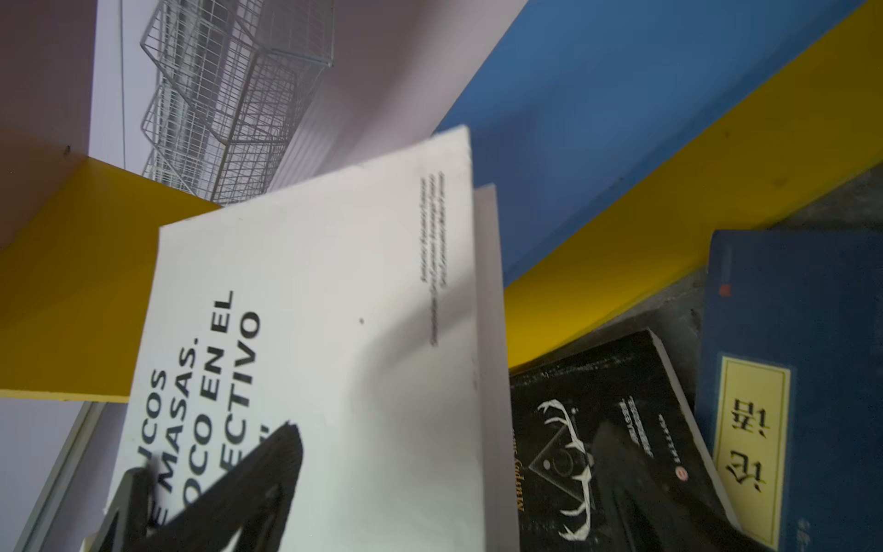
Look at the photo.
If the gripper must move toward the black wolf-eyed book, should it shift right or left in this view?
right
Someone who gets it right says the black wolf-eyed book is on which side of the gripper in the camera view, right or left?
right
